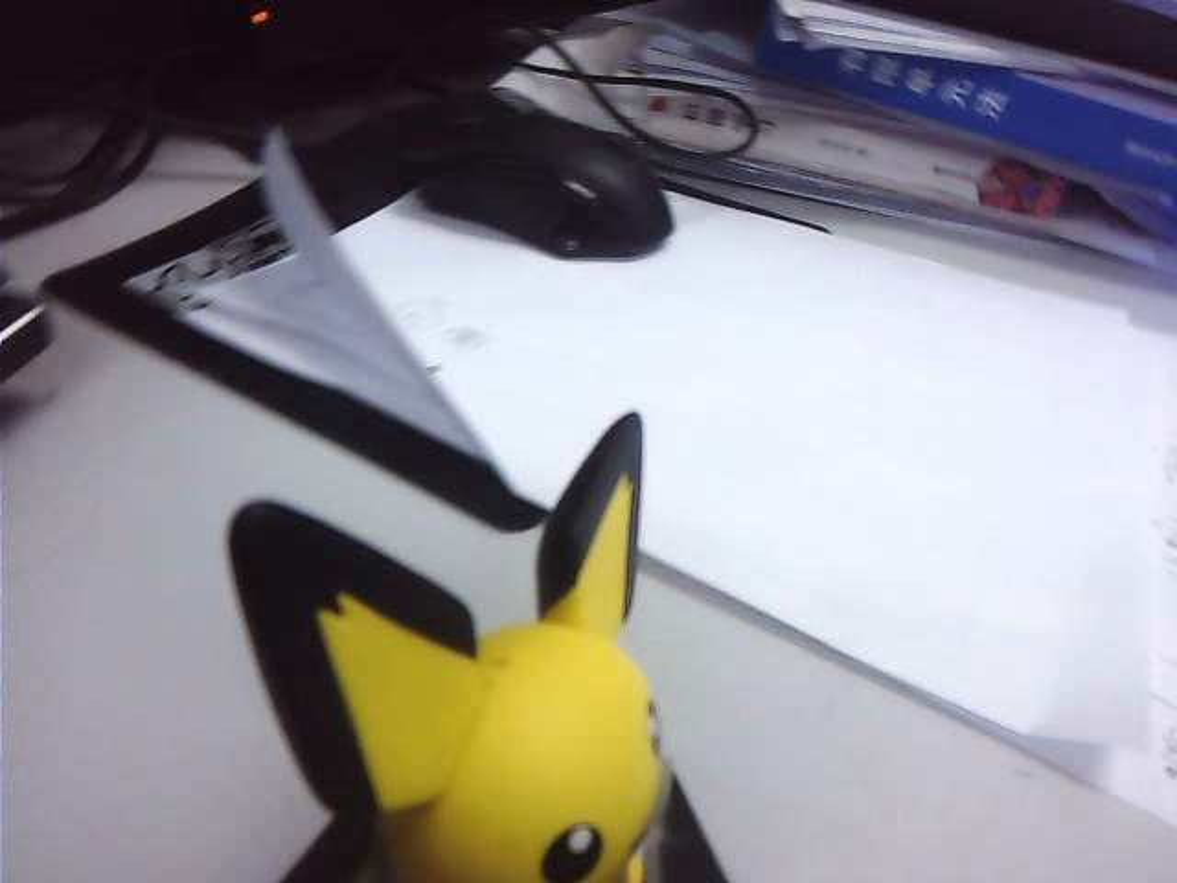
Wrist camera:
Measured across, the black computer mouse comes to 4.8 cm.
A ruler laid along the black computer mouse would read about 13.3 cm.
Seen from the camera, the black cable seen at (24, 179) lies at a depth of 33.5 cm.
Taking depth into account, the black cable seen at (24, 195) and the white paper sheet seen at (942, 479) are 34.8 cm apart.
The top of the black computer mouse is 3.7 cm above the table.
